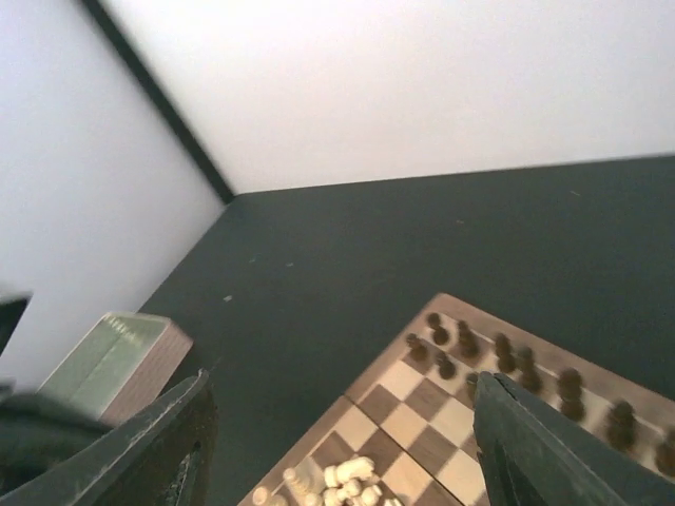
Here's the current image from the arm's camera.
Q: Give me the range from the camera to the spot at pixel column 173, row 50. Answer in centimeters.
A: around 71.6 centimeters
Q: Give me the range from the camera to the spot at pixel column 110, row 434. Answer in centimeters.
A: around 6.5 centimeters
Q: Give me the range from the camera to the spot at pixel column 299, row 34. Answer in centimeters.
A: around 59.1 centimeters
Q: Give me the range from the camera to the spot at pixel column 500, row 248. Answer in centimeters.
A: around 46.6 centimeters
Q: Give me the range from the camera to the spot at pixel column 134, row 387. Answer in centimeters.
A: around 50.3 centimeters
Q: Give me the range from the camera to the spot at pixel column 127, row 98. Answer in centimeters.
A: around 76.5 centimeters
